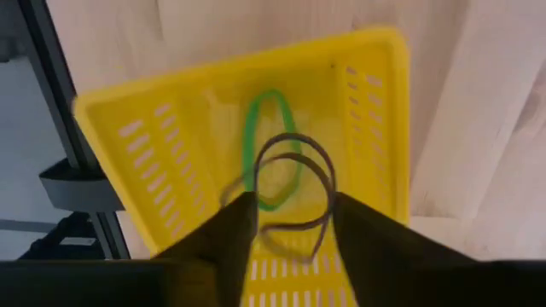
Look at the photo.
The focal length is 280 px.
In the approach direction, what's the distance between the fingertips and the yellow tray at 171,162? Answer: 28 millimetres
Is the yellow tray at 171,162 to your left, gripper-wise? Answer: yes
